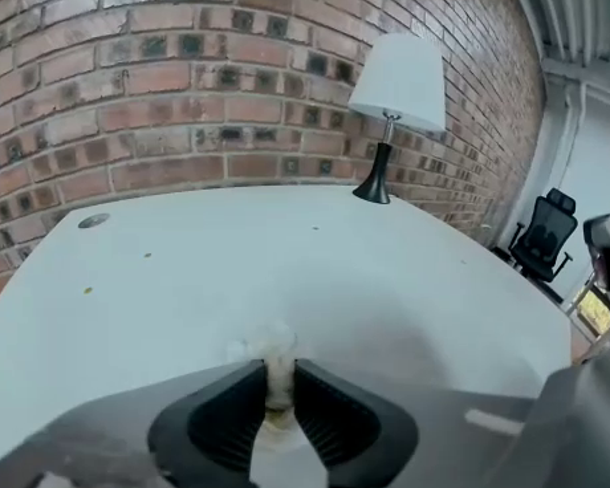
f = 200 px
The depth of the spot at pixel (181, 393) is 86mm.
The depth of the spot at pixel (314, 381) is 80mm.
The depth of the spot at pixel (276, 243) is 248mm.
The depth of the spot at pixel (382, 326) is 162mm.
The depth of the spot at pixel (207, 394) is 56mm.
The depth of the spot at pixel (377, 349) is 141mm.
